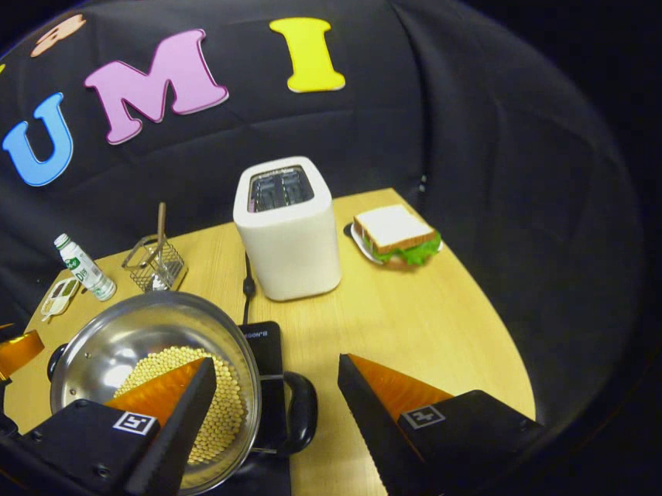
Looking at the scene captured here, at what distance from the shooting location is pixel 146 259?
0.348 m

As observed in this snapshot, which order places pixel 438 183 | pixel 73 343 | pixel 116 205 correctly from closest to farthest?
pixel 73 343 < pixel 116 205 < pixel 438 183

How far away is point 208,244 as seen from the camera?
0.536m

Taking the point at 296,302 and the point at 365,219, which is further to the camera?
the point at 365,219

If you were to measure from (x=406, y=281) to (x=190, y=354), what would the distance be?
325 millimetres

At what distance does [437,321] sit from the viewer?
0.312m

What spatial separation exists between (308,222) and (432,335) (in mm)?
232

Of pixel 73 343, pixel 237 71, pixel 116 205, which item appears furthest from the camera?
pixel 116 205

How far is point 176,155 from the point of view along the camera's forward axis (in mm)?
541

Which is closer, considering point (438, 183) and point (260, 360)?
point (260, 360)

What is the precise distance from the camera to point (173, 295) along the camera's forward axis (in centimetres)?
22.8

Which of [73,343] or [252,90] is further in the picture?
[252,90]

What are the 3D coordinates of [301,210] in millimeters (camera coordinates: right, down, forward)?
(-33, -50, 285)

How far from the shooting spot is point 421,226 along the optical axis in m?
0.406

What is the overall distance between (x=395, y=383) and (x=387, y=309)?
0.244 metres

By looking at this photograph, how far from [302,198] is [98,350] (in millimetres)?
371

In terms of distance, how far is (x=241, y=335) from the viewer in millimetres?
180

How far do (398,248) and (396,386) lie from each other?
0.297 m

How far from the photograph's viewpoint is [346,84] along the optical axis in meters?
0.565

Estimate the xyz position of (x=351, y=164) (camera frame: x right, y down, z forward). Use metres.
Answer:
(0.076, -0.298, 0.753)

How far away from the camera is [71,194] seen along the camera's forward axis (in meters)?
0.435

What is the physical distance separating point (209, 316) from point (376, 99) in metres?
0.762

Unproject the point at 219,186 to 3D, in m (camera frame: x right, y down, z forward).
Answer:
(-0.314, -0.208, 0.648)
